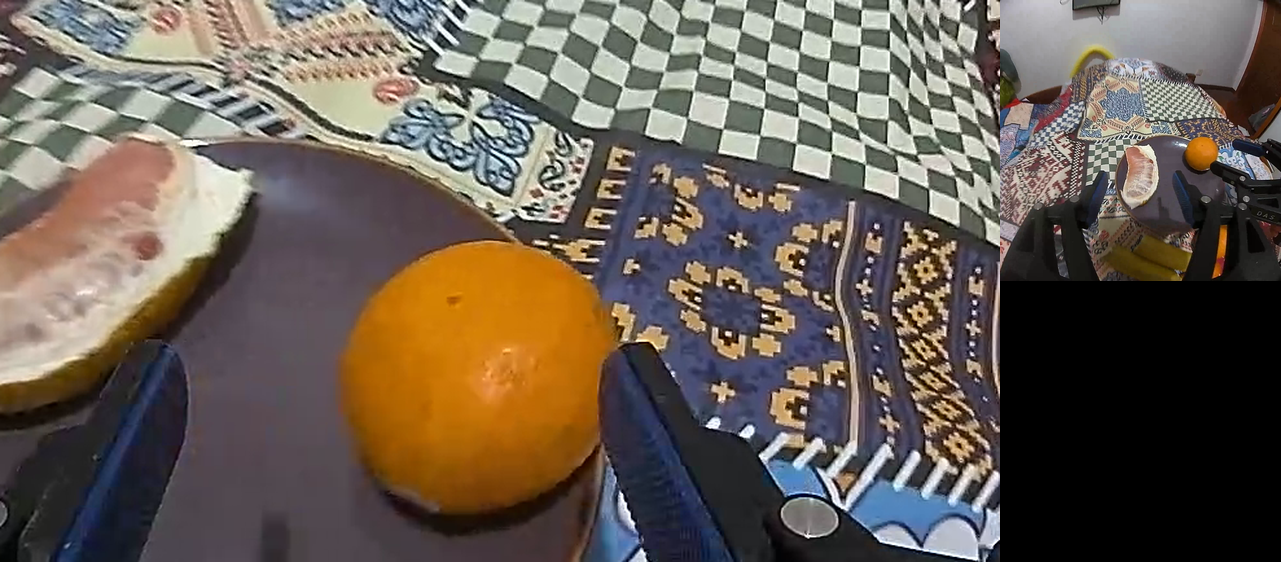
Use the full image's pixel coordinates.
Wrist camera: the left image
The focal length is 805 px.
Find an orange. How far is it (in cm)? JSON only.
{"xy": [477, 376], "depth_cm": 15.7}
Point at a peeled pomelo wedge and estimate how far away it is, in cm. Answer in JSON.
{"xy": [62, 305], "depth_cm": 19.9}
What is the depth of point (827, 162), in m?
0.272
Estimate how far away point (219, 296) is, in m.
0.224
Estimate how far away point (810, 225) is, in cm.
25.6
